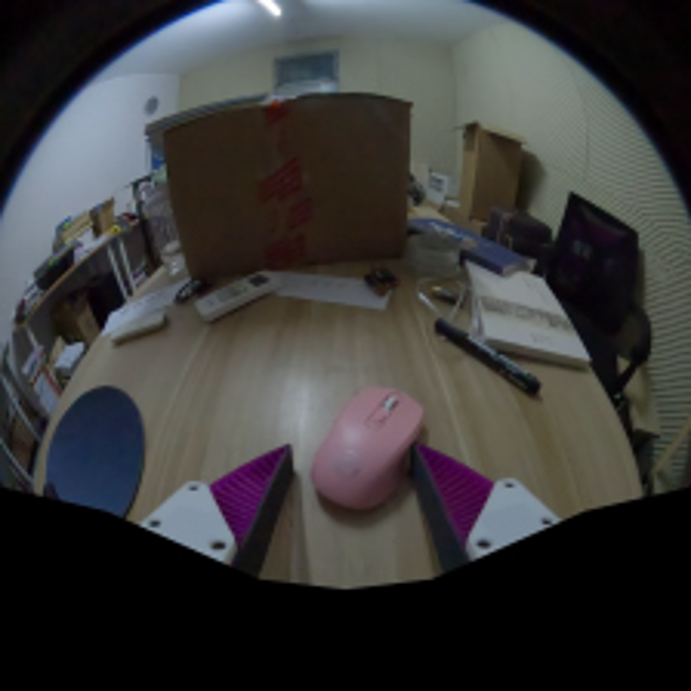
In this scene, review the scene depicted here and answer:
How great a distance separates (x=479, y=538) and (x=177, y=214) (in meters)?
0.528

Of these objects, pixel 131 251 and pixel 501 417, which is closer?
pixel 501 417

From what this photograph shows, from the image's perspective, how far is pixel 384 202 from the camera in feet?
1.351

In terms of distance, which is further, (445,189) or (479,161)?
(445,189)

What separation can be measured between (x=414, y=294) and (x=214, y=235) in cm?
34.7

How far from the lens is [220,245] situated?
409 millimetres

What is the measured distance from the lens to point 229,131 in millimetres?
283

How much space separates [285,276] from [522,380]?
0.386 m

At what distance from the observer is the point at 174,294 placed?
1.401ft

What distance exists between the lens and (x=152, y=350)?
307 millimetres

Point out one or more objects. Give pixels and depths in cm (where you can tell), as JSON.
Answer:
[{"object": "keyboard", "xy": [235, 294], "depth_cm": 36.6}, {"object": "book", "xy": [532, 316], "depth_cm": 31.8}, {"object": "round wooden table", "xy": [279, 371], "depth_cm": 27.5}, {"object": "pink computer mouse", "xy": [368, 448], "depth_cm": 15.8}, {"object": "blue mouse mat", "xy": [97, 448]}, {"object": "large cardboard box", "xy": [285, 177], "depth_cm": 35.6}]

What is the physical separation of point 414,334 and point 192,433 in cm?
26.6

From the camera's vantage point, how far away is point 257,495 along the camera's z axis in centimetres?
10.2

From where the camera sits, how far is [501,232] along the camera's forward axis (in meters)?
1.408

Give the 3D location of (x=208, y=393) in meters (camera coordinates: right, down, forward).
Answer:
(-0.143, 0.050, 0.251)

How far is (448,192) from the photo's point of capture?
2.823 m

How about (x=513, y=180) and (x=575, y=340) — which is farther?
(x=513, y=180)

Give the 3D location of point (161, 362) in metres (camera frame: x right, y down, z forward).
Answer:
(-0.236, 0.023, 0.287)
